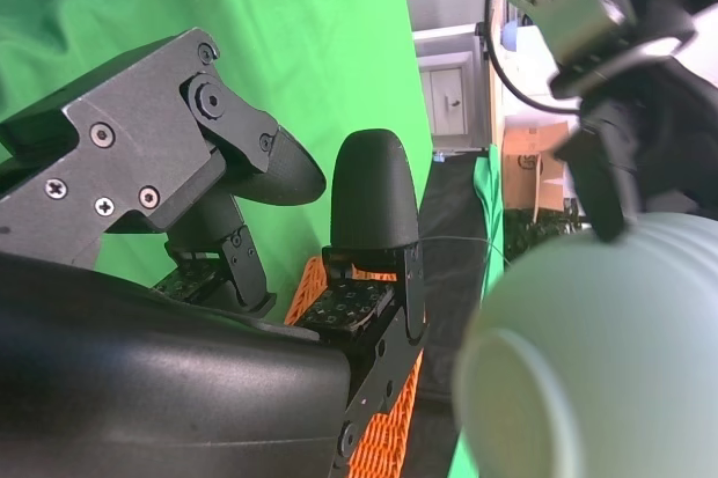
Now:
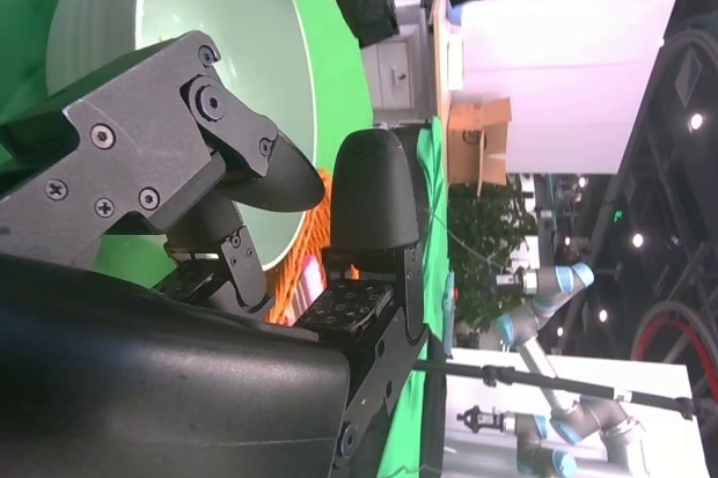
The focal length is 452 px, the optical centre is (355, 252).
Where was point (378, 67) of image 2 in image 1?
[431, 93]
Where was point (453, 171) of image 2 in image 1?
[508, 197]
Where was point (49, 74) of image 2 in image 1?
hidden
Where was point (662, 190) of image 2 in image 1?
out of view
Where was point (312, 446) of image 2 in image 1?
on the gripper
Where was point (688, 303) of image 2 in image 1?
out of view
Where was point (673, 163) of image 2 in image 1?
out of view
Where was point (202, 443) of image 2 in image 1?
on the gripper
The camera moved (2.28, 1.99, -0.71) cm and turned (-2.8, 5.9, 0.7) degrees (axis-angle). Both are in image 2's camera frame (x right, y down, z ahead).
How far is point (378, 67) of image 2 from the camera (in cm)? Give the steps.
Same point in image 1: (431, 93)
Lens distortion: small
Corrected for the turn = (431, 93) rotated by (2.8, -5.9, -0.7) degrees = (383, 69)
Parallax in x = 383 - 378 = 5 px, too small to triangulate
Depth by eye ≈ 215.8 cm
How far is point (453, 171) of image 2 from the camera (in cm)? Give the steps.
Same point in image 1: (508, 197)
Lens distortion: small
Corrected for the turn = (508, 197) rotated by (2.8, -5.9, -0.7) degrees = (458, 175)
Parallax in x = 458 - 453 = 5 px, too small to triangulate
Depth by eye ≈ 250.6 cm
